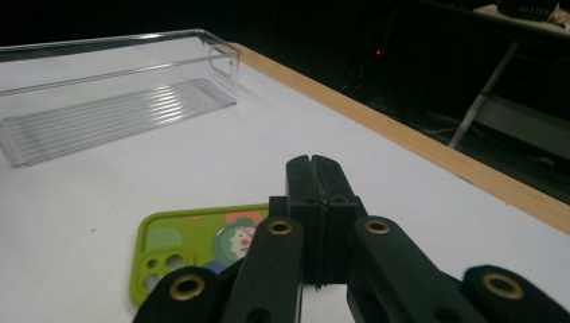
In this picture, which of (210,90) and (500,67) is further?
(500,67)

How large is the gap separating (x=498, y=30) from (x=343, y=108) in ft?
2.33

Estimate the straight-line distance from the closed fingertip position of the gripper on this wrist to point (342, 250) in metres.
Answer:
0.04

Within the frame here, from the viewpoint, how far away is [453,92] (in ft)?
4.93

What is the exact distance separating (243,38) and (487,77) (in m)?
1.17

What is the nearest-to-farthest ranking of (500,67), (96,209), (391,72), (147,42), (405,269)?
(405,269) → (96,209) → (147,42) → (500,67) → (391,72)

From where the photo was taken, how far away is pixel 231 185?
11.24 inches

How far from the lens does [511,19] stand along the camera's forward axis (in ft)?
2.93

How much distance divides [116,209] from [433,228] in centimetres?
28.7

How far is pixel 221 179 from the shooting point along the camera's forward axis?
0.29 metres

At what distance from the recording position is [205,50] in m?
0.41

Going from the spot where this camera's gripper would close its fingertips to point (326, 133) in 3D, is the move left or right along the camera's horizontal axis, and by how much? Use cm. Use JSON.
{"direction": "right", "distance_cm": 4.5}

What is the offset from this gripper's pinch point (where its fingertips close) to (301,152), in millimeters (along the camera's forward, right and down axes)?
(230, 11, -16)

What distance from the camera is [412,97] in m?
1.62

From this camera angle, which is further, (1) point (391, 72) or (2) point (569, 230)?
(1) point (391, 72)

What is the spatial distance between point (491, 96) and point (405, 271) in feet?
5.51

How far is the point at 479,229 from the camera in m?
0.28

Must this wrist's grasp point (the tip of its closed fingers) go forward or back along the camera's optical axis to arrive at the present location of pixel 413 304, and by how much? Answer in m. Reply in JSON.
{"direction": "back", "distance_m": 0.065}

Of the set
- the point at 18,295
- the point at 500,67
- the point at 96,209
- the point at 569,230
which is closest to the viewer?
the point at 18,295

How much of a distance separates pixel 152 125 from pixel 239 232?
18.7cm

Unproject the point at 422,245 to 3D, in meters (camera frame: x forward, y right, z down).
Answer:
(0.260, 0.123, 0.075)

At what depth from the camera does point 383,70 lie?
6.465 feet

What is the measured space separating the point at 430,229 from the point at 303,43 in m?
1.46

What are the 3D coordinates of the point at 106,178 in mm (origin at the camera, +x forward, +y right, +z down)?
(270, -165, 16)

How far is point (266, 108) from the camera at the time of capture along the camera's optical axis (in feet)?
1.35

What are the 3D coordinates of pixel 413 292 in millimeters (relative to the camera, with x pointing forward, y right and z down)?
(50, 22, 23)

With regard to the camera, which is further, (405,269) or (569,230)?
(569,230)
